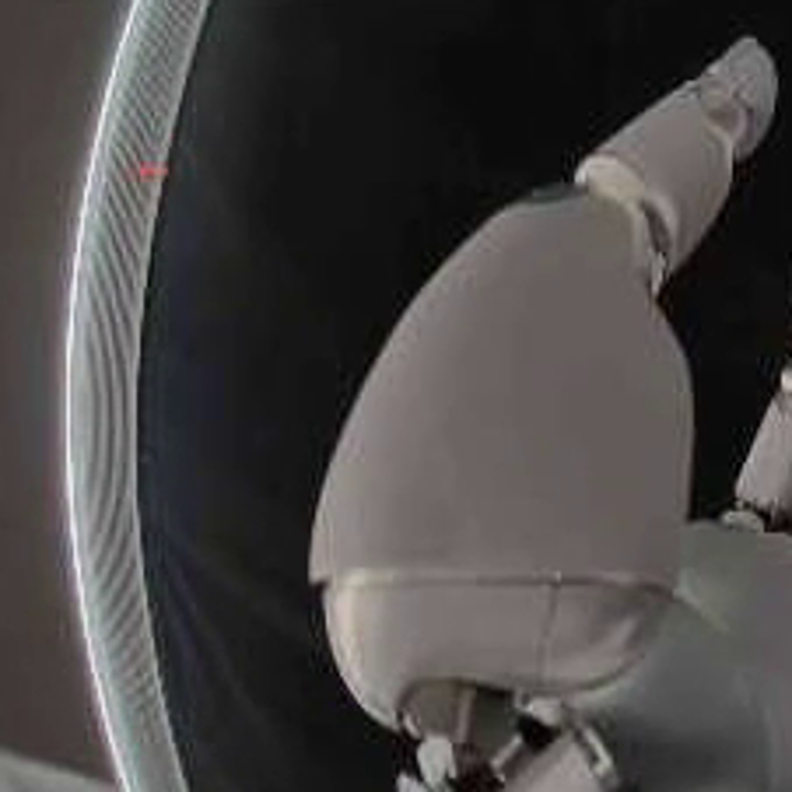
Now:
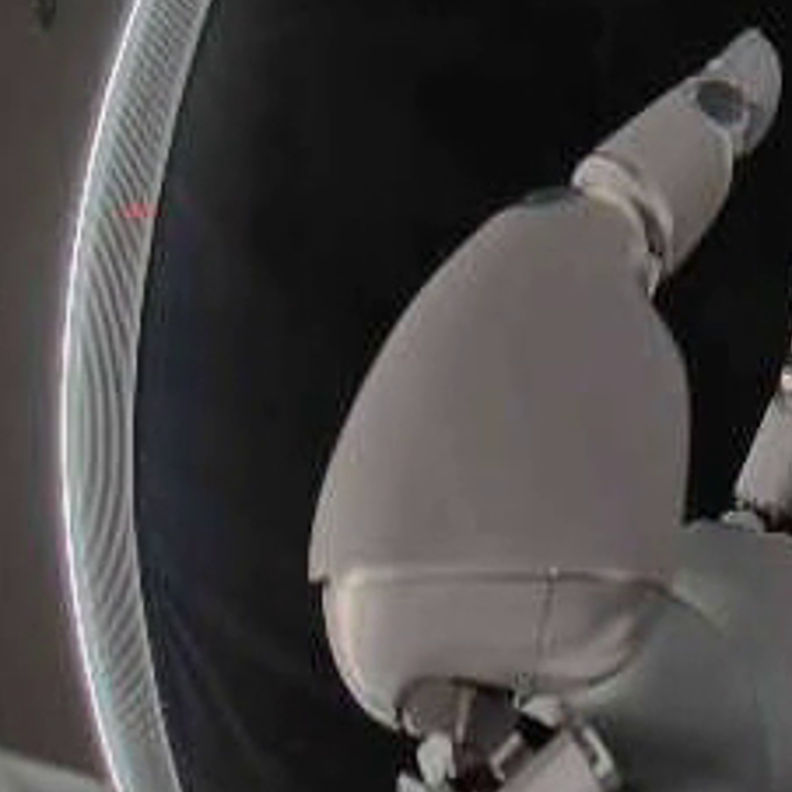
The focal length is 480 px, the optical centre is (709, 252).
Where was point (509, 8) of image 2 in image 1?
out of view
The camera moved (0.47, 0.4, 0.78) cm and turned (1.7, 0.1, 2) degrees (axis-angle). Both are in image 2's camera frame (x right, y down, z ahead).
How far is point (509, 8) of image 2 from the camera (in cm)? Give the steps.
In image 1: out of view, so can't triangulate
Depth by eye ≈ 70.9 cm
